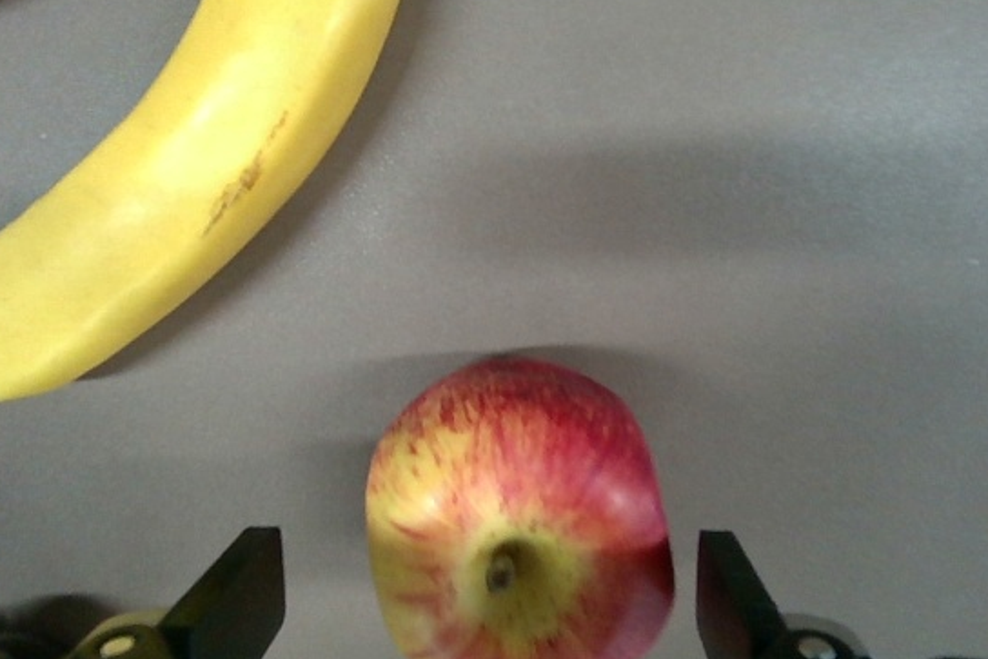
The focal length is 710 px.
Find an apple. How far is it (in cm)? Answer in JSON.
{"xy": [520, 534], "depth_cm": 14.0}
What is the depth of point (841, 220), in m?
0.191
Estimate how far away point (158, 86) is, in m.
0.150
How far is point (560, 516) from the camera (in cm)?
13.8
